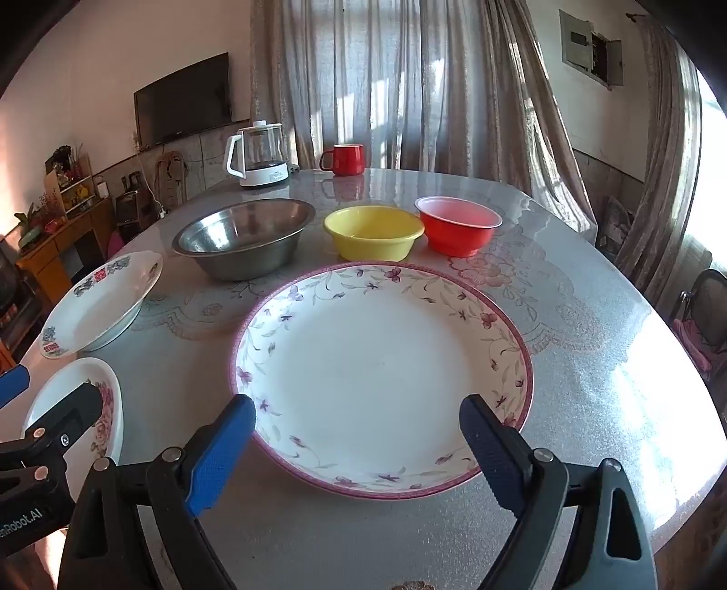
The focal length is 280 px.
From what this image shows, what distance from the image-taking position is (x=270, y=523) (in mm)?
117

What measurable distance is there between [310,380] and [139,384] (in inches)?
6.01

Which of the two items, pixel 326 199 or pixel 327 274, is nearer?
pixel 327 274

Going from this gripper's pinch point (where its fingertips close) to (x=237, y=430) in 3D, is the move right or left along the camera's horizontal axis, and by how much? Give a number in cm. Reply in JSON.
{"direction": "left", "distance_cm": 4.3}

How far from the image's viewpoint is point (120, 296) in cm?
27.2

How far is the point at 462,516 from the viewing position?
118 mm

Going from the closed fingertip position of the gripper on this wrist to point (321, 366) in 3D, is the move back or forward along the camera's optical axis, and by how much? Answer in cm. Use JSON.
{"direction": "forward", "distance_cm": 7.2}

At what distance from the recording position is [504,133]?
124.4 cm

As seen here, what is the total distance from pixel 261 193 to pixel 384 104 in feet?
4.469

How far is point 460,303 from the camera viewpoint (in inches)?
9.59

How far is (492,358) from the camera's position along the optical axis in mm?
202

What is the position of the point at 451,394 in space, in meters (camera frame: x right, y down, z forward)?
(0.066, 0.053, 0.181)

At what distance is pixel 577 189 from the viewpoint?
4.176ft

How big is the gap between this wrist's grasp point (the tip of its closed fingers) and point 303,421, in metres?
0.057

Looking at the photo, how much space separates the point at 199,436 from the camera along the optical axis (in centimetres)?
7.3

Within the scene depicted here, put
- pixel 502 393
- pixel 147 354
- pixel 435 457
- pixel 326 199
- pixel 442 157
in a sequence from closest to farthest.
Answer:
pixel 435 457
pixel 502 393
pixel 147 354
pixel 326 199
pixel 442 157

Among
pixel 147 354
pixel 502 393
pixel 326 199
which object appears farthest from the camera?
pixel 326 199

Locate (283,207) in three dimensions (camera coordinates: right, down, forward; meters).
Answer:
(-0.094, -0.143, 0.337)

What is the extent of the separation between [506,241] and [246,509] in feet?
1.494

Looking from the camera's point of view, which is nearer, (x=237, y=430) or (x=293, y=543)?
(x=237, y=430)

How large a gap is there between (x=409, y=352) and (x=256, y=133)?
0.648m

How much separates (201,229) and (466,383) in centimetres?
34.8

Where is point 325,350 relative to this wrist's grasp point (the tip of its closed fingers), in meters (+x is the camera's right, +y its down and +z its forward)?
(-0.024, -0.011, 0.085)

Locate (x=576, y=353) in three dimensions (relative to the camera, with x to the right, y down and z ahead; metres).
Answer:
(0.213, 0.035, 0.206)

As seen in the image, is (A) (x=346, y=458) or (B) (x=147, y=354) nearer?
(A) (x=346, y=458)

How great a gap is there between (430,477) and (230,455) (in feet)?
0.340

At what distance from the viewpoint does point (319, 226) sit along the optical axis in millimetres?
404
